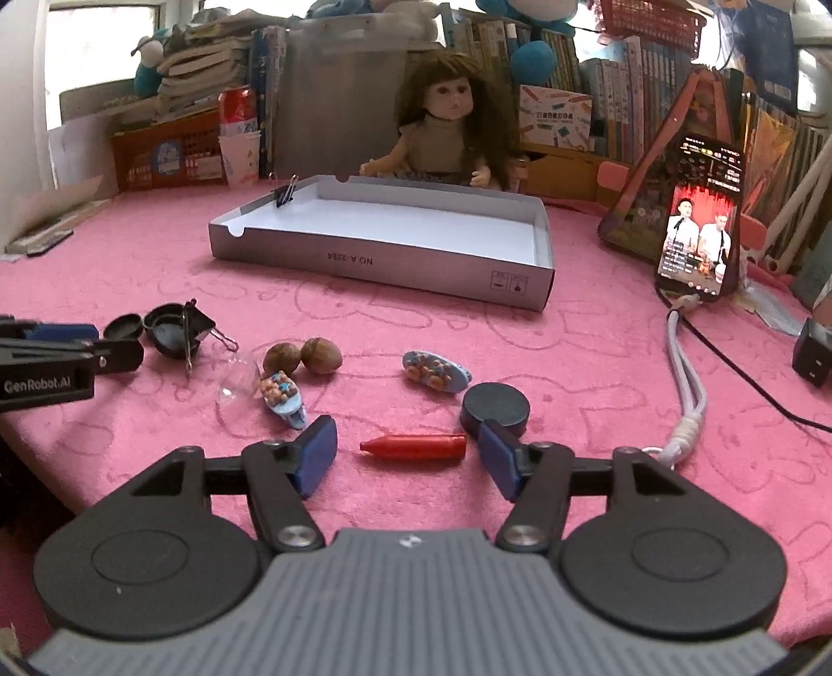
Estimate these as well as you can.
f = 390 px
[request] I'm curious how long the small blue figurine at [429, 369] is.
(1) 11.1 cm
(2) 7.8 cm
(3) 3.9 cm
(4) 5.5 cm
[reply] 3
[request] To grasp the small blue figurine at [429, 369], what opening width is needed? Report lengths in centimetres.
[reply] 1.7 cm
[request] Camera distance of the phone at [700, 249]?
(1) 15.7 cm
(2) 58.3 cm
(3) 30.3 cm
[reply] 3
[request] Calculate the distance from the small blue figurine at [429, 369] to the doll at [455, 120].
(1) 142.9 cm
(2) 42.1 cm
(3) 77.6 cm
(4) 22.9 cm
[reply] 2
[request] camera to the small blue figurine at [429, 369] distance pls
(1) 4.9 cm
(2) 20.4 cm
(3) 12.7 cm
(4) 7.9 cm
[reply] 2
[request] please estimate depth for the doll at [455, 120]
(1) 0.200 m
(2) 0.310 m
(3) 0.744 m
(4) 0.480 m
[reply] 4
